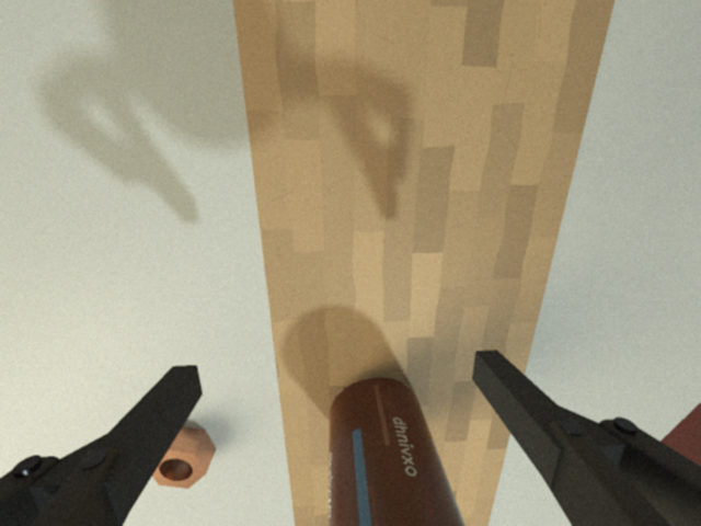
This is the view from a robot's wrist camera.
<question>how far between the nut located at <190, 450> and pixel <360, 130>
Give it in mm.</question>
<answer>256 millimeters</answer>
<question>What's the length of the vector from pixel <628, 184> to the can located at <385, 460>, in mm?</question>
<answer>231 millimeters</answer>
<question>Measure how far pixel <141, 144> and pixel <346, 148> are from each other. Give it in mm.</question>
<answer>115 millimeters</answer>
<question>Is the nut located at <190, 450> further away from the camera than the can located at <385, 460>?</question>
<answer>yes</answer>
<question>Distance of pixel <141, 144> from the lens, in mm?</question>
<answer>156 millimeters</answer>
